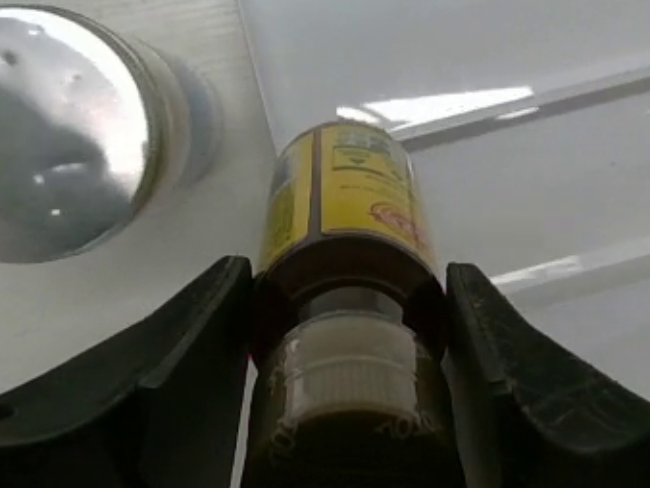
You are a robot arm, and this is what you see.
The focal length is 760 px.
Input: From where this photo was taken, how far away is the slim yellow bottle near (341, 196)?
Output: Around 15.0 cm.
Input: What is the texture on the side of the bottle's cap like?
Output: The side of the cap has fine ridges running along it.
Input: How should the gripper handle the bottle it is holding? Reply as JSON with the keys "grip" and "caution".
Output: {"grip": "Keep a finger on each side of the bottle with steady, moderate pressure.", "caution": "Avoid squeezing too hard or knocking it against the round object nearby."}
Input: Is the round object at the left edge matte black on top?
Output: No, its top is shiny and silvery.
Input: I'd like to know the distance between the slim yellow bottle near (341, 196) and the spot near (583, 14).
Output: Around 20.9 cm, point to point.
